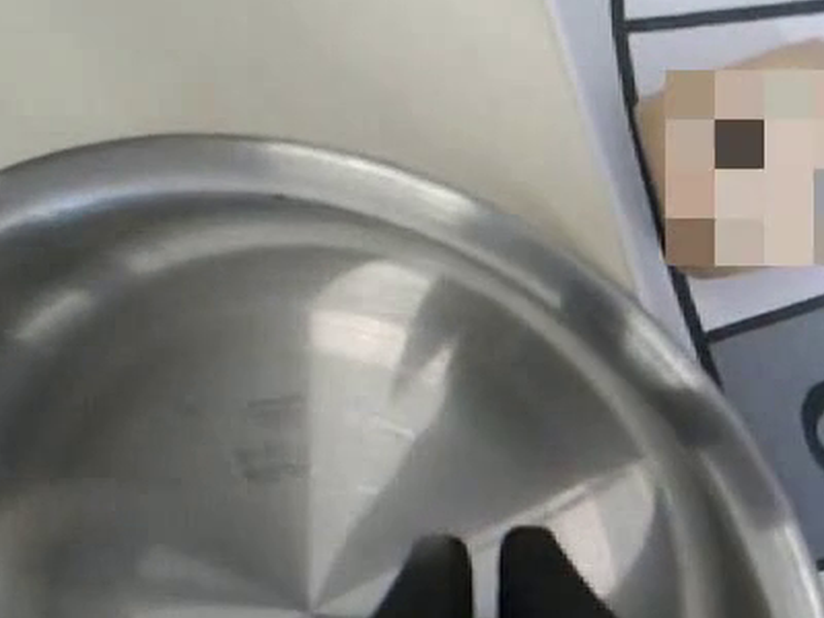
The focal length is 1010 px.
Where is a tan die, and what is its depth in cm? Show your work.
Location: (763, 155)
Endpoints: (742, 63), (784, 265)
Apparent size = √((784 - 742)² + (265 - 63)²) = 206 px
Real size ≈ 3.0 cm
Distance = focal length · real size / apparent size = 1010 · 3.0 / 206 = 14.7 cm
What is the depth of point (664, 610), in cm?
18.4
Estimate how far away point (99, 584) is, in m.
0.203
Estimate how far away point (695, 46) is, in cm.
17.0
